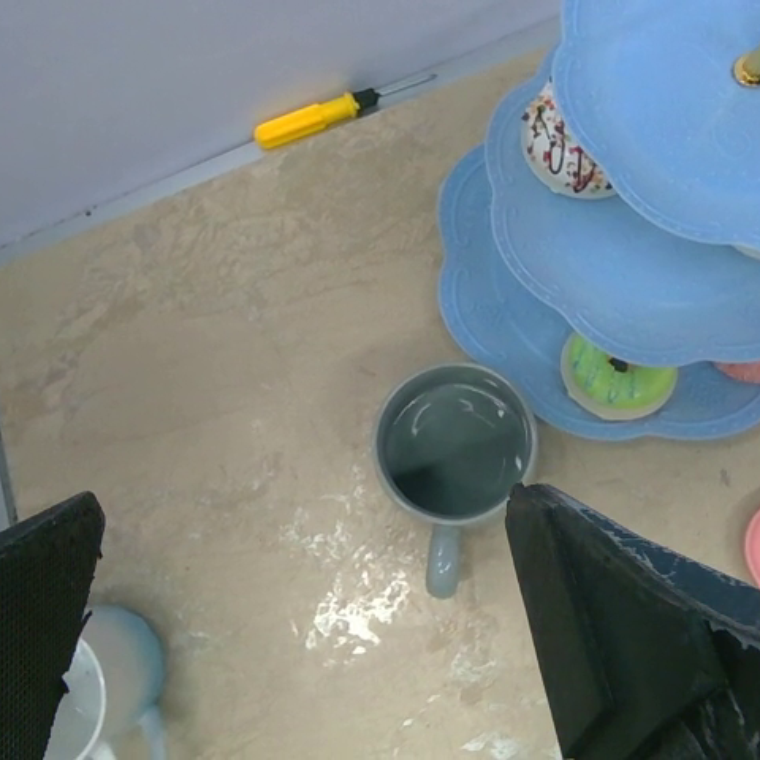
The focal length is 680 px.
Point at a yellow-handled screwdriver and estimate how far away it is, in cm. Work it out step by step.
Location: (314, 117)
Edges: (255, 140), (431, 74)
Size in pixels = √((431 - 255)² + (140 - 74)²) = 188 px
Actual size ≈ 14.5 cm
Distance = focal length · actual size / size in pixels = 680 · 14.5 / 188 = 52.4 cm
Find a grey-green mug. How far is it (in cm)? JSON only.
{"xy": [455, 431], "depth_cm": 44.1}
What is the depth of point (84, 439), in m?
0.506
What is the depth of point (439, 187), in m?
0.492
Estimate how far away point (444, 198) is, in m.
0.469
